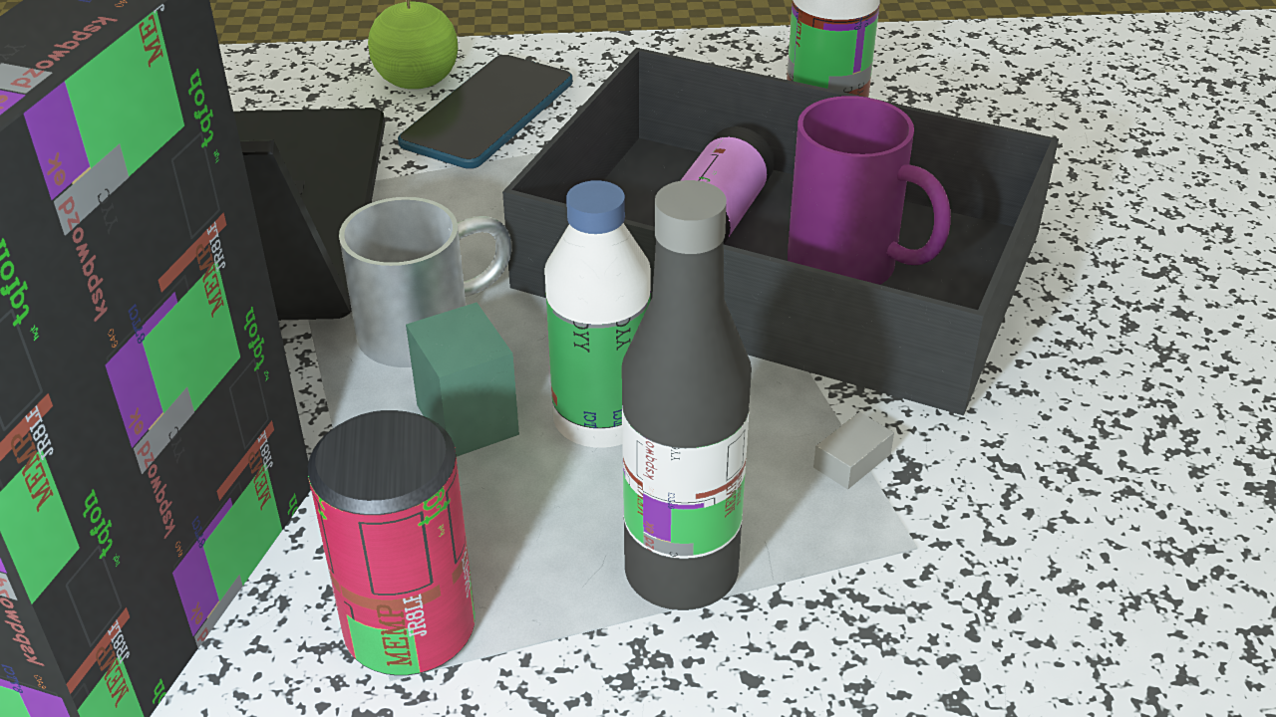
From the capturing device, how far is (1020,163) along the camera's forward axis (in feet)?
3.109

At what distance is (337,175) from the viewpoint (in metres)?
1.013

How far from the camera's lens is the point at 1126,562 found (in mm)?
756

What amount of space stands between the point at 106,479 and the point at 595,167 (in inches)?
18.80

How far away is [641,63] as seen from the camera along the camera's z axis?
1.025m

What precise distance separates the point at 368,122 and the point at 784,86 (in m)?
0.311

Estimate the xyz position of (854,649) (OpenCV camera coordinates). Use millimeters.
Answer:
(108, 145, 713)

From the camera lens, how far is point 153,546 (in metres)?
0.655

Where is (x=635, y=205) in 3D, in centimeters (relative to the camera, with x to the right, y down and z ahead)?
(-0.2, -10.6, 100.0)

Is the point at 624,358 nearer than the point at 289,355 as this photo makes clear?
Yes

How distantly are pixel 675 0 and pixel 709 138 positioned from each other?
1.578m

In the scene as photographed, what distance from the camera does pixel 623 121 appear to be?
1.029 metres

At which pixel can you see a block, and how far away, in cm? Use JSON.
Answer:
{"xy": [853, 450], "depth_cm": 79.3}

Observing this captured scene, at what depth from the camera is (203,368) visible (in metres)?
0.664

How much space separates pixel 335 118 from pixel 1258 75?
723 mm

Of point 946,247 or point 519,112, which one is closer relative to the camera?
point 946,247

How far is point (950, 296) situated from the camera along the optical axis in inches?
36.27

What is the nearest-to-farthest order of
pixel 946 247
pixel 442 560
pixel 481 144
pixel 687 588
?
1. pixel 442 560
2. pixel 687 588
3. pixel 946 247
4. pixel 481 144
